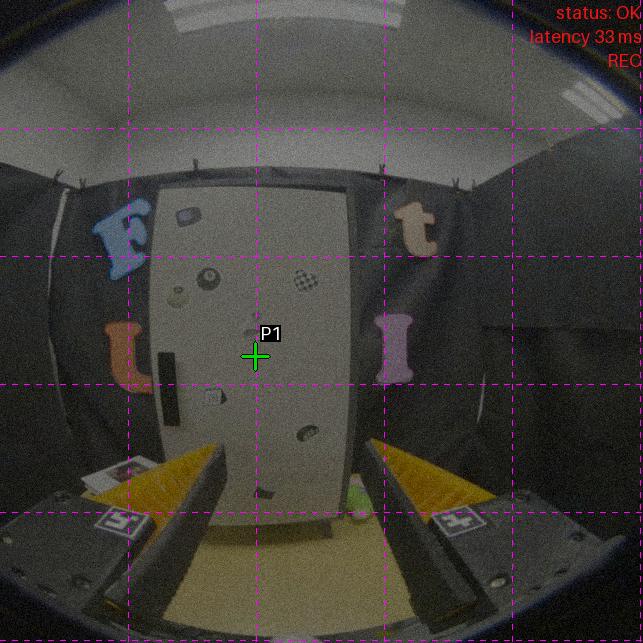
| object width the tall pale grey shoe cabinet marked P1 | 0.37 meters |
